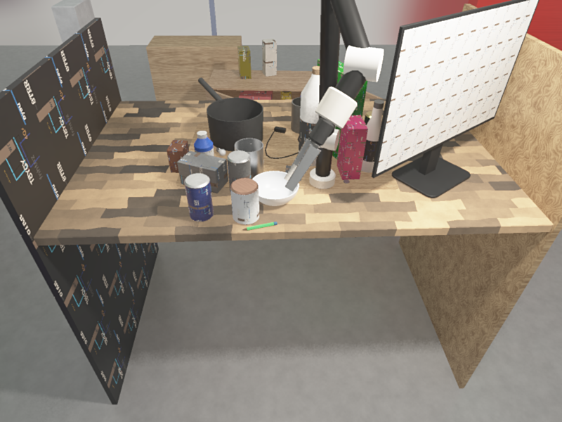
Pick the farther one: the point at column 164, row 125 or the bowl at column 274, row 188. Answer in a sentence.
The point at column 164, row 125 lies farther out.
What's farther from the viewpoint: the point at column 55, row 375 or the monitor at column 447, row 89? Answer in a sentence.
The point at column 55, row 375 is further.
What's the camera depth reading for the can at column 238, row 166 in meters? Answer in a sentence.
Its depth is about 1.11 m.
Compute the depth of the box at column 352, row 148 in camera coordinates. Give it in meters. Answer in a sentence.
I'd estimate 1.18 m.
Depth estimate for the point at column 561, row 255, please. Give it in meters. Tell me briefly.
Somewhere near 2.28 m.
